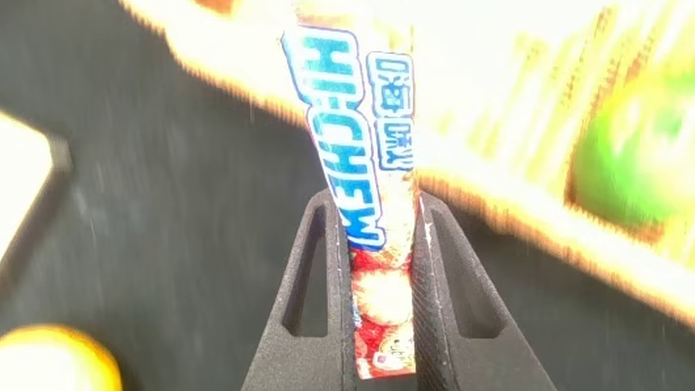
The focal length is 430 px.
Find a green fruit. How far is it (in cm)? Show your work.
Location: (665, 148)
Opposite edges: (637, 81), (681, 213)
Size in pixels = sqrt((681 - 637)^2 + (213 - 81)^2) = 139 px
Real size ≈ 6.3 cm
Depth = focal length * real size / size in pixels = 430 * 6.3 / 139 = 19.5 cm
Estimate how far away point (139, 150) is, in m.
0.230
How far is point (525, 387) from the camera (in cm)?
7.7
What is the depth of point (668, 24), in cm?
23.7
